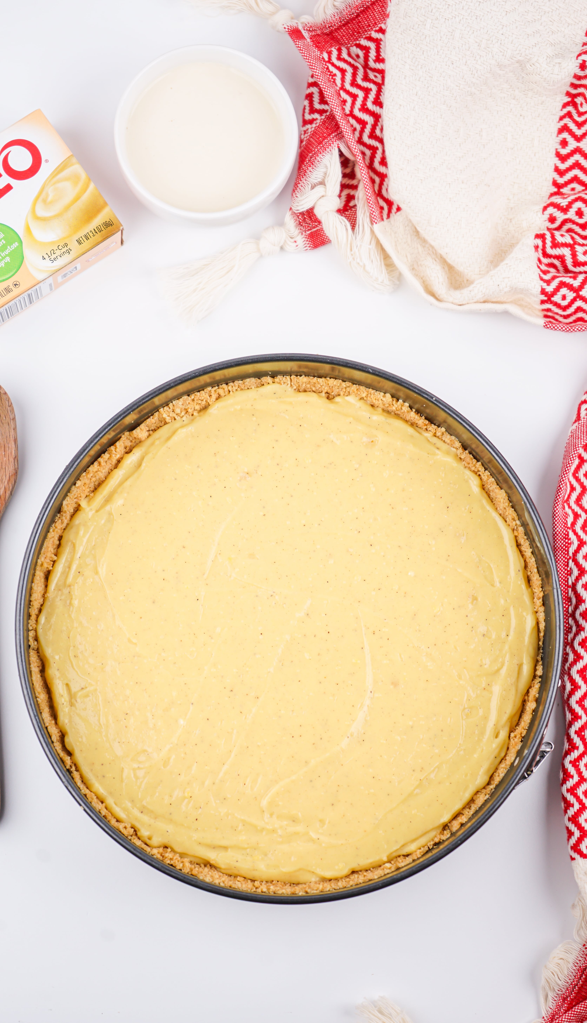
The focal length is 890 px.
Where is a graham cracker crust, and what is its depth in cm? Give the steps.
Position in the image: (102, 474)
Endpoints: (213, 388), (335, 891)
Apparent span = sqrt((335 - 213)^2 + (891 - 388)^2) = 518 px
Real span: about 23.5 cm
Distance = focal length * real span / apparent span = 890 * 23.5 / 518 = 40.4 cm
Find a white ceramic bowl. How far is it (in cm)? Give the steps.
Position in the image: (239, 65)
Endpoints: (194, 47), (223, 223)
Apparent span = sqrt((223 - 194)^2 + (223 - 47)^2) = 178 px
Real span: about 8.1 cm
Distance = focal length * real span / apparent span = 890 * 8.1 / 178 = 40.5 cm
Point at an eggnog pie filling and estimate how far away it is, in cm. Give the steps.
Position in the image: (287, 637)
Endpoints: (71, 752), (500, 519)
Apparent span = sqrt((500 - 71)^2 + (752 - 519)^2) = 488 px
Real span: about 22.1 cm
Distance = focal length * real span / apparent span = 890 * 22.1 / 488 = 40.3 cm
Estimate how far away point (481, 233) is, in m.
0.423
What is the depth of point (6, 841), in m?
0.428
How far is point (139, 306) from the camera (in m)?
0.438
